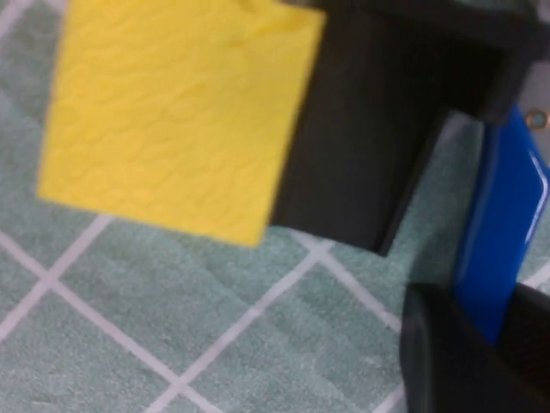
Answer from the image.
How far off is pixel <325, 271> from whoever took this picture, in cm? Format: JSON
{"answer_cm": 12.7}
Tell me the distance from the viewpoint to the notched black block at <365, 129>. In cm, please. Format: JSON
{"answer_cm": 10.3}
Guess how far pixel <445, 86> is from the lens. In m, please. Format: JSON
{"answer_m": 0.101}
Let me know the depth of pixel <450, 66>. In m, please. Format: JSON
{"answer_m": 0.103}
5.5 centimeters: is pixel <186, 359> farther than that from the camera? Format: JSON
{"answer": true}
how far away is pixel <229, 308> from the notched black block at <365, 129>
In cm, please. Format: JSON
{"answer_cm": 5.7}
